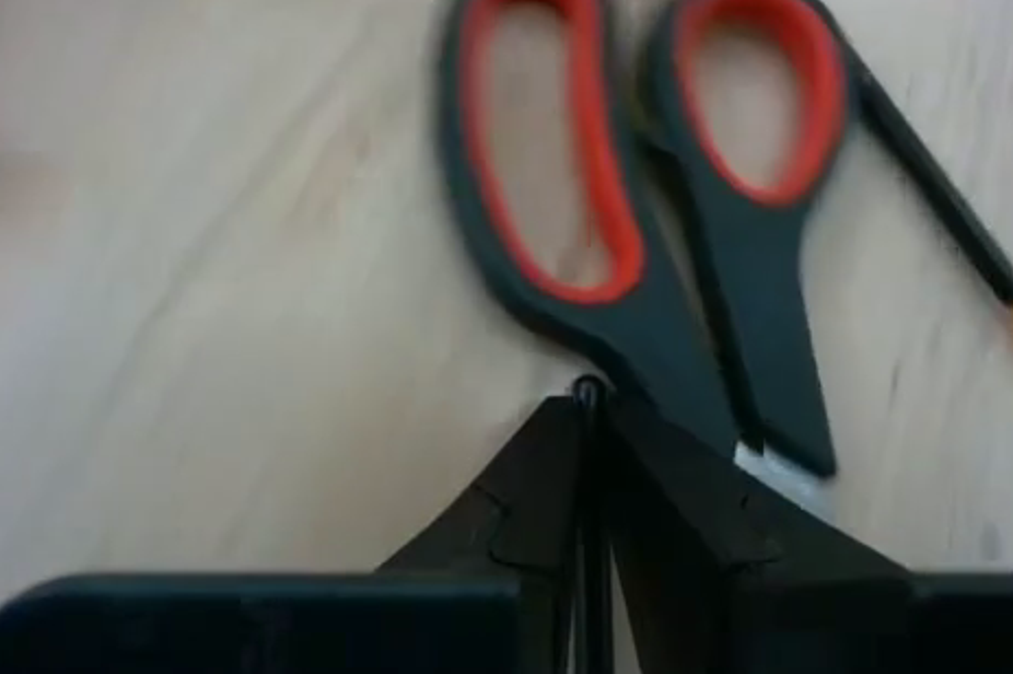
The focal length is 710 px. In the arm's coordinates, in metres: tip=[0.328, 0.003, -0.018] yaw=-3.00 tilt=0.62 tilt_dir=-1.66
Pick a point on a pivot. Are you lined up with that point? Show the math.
Pivot: at (591, 399)
Going straight down, the gripper lands at: (592, 422)
Offset right in the image: about -0.001 m
Offset up in the image: about 0.003 m
Image right, in the arm's axes = (cos(yaw), sin(yaw)) = (cos(-3.00), sin(-3.00)) = (-0.990, -0.141)
Image up, in the arm's axes = (-sin(yaw), cos(yaw)) = (0.141, -0.990)
Move = offset right * image right + offset up * image up = -0.001 * (-0.990, -0.141) + 0.003 * (0.141, -0.990) = (0.001, -0.003) m
Target = tip + move = (0.328, 0.003) + (0.001, -0.003) = (0.329, 0.000) m
Length of the move = sqrt(0.001^2 + (-0.003)^2) = 0.003 m
Lined up (within 0.02 m)? 0.003 < 0.02, so yes
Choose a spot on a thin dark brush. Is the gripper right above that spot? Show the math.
Thin dark brush: at (915, 158)
Going straight down, the gripper lands at: (592, 422)
Offset right in the image: about 0.060 m
Offset up in the image: about 0.047 m
Image right, in the arm's axes = (cos(yaw), sin(yaw)) = (cos(-3.00), sin(-3.00)) = (-0.990, -0.141)
Image up, in the arm's axes = (-sin(yaw), cos(yaw)) = (0.141, -0.990)
Move = offset right * image right + offset up * image up = 0.060 * (-0.990, -0.141) + 0.047 * (0.141, -0.990) = (-0.053, -0.055) m
Target = tip + move = (0.328, 0.003) + (-0.053, -0.055) = (0.275, -0.052) m
Length of the move = sqrt((-0.053)^2 + (-0.055)^2) = 0.076 m
Lined up (within 0.02 m)? 0.076 >= 0.02, so no
